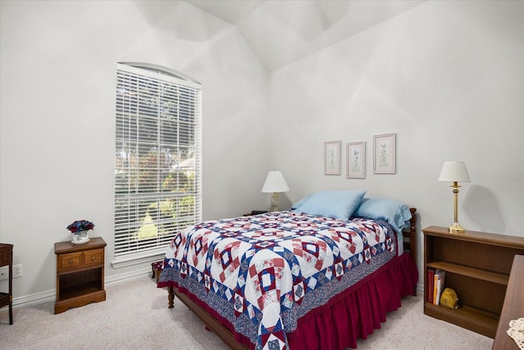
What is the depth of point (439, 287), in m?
2.434
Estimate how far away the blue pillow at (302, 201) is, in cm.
360.9
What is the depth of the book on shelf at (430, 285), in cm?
246.3
